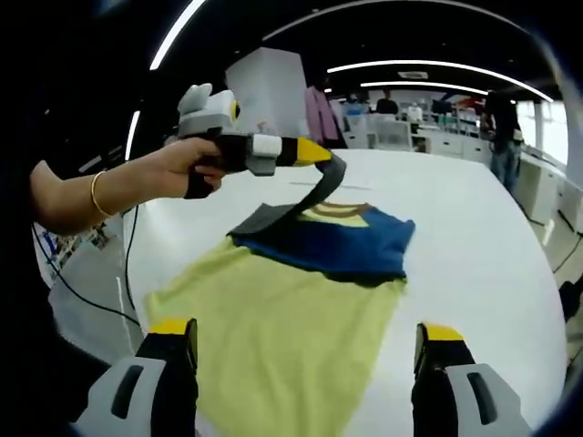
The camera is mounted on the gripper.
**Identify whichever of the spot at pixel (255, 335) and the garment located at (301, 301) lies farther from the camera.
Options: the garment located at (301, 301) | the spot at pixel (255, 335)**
the garment located at (301, 301)

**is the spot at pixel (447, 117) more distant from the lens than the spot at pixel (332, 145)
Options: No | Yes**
Yes

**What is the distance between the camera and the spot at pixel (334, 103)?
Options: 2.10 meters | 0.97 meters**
2.10 meters

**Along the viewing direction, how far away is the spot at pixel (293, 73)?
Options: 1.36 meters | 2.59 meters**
2.59 meters

